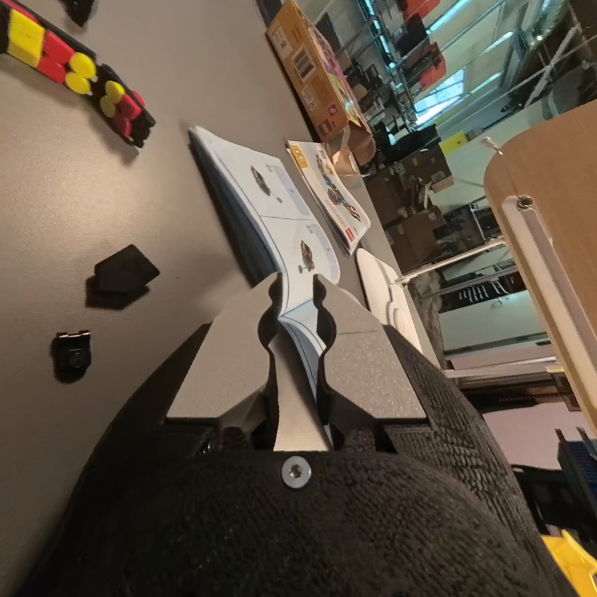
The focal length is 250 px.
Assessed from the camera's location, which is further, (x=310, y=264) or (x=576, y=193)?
(x=576, y=193)

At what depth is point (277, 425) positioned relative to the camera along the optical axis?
0.14m

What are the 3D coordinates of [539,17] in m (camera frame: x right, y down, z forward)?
(3.598, -4.198, 3.747)

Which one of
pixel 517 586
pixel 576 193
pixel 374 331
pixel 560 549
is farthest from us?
pixel 576 193

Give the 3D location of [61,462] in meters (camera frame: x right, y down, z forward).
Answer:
(-0.071, 0.049, 0.075)

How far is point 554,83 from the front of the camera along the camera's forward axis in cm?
420.3

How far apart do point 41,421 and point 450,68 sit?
686.2 centimetres

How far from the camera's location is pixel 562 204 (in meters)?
0.24

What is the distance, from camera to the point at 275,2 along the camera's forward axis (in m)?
0.40

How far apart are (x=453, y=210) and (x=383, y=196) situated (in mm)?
3089

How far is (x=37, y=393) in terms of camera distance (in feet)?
0.25

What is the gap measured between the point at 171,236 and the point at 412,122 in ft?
20.22

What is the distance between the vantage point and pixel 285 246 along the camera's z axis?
0.572 ft

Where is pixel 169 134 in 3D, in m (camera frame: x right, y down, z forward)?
(-0.077, -0.097, 0.149)

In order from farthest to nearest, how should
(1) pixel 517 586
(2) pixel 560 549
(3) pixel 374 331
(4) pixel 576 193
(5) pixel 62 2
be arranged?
1. (4) pixel 576 193
2. (2) pixel 560 549
3. (5) pixel 62 2
4. (3) pixel 374 331
5. (1) pixel 517 586

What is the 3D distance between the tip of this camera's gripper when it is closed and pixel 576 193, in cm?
29.5

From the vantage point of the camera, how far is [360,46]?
3408 mm

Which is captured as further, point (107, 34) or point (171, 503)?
point (107, 34)

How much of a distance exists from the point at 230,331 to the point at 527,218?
0.30 metres

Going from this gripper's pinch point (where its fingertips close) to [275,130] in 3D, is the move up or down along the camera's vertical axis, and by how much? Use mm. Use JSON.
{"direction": "up", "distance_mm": 160}

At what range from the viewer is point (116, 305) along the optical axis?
99 millimetres

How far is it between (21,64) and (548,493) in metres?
3.05

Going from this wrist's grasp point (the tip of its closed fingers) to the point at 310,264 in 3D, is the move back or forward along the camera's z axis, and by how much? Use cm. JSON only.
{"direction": "forward", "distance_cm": 4.1}

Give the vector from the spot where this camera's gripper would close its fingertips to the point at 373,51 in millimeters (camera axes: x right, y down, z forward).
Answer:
(1058, -3478, 3391)

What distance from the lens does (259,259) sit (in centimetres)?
16.3

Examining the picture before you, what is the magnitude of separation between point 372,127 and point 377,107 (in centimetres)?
42.5

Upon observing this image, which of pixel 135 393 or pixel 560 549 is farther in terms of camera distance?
pixel 560 549
